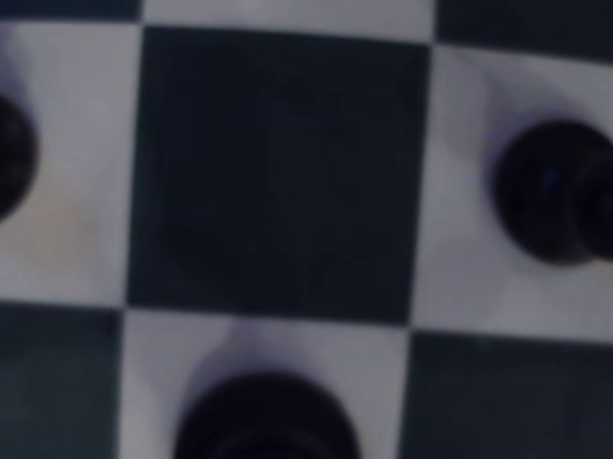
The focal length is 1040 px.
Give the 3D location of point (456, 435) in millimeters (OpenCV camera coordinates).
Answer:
(20, 27, 135)

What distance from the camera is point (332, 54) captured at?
128mm

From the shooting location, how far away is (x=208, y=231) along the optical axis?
131mm

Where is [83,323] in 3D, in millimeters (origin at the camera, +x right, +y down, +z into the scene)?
(-29, 12, 132)

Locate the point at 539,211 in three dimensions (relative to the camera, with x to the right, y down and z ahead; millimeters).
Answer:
(28, -2, 122)

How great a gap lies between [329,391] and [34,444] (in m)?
0.04

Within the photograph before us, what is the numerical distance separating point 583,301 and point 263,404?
0.144 ft

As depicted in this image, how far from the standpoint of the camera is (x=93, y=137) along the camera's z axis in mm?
129

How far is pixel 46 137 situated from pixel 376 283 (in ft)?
0.15

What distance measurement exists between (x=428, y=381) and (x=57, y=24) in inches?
2.63

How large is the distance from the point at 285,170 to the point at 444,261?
2.3 centimetres

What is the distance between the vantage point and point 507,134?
13.0 cm

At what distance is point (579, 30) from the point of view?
12.8 centimetres

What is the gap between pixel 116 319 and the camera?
0.434 feet

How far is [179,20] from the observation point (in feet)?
0.42

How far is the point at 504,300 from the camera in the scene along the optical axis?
5.22 inches

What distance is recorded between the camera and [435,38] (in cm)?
12.8

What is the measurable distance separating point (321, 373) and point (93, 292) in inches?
1.23
